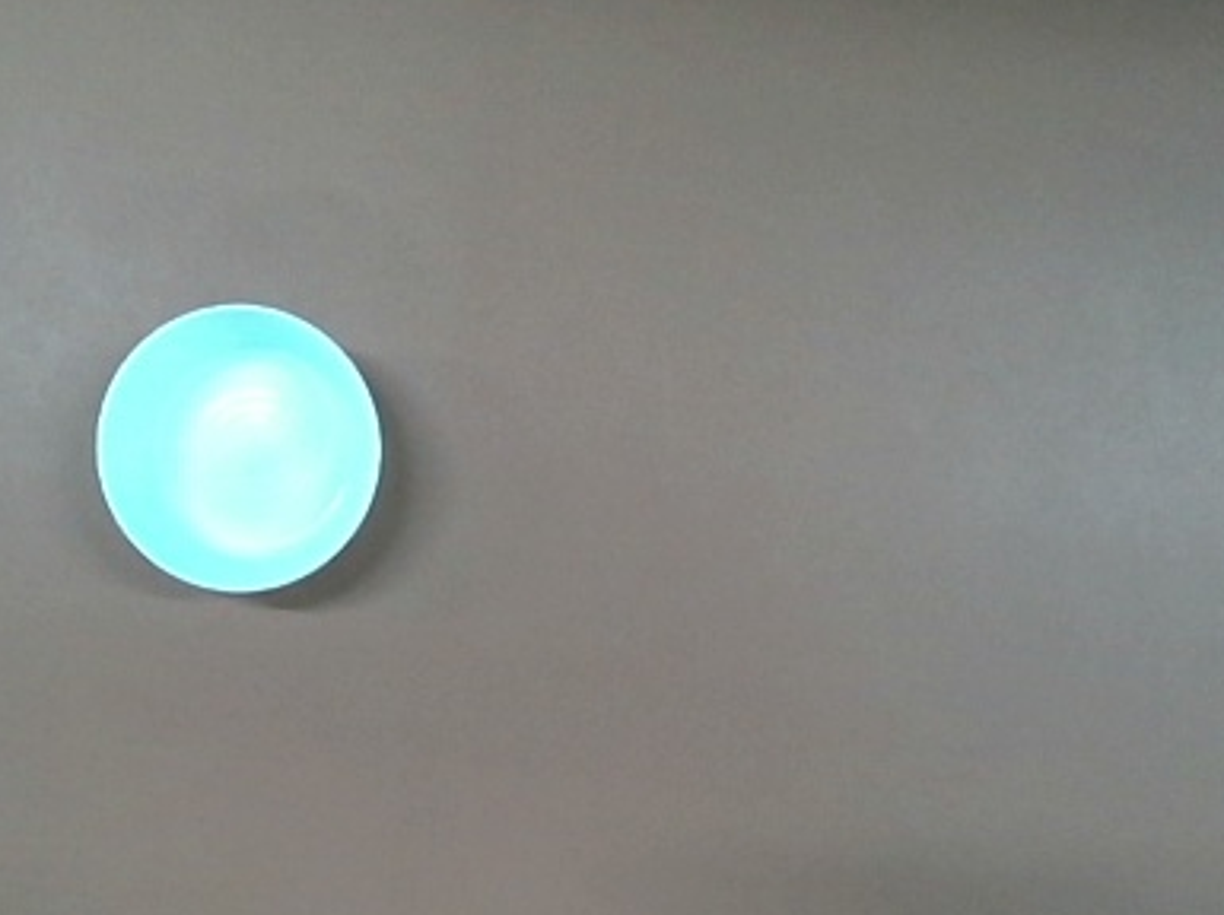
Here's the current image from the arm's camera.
Tell me how wide the blue bowl is. Answer in centimetres.

12

